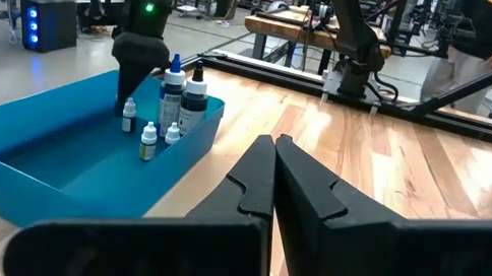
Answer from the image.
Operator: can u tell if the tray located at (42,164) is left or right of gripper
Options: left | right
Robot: left
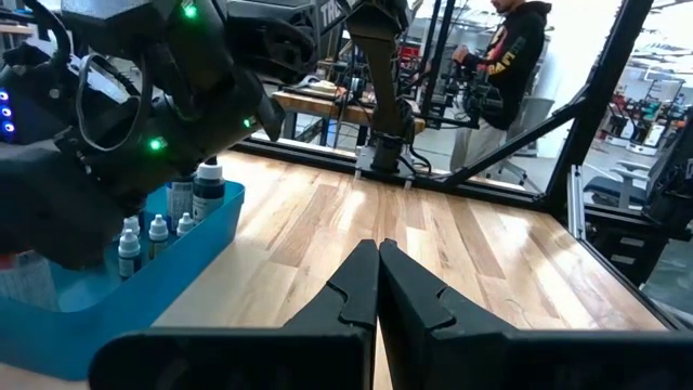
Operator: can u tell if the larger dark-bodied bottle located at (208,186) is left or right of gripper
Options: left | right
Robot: left
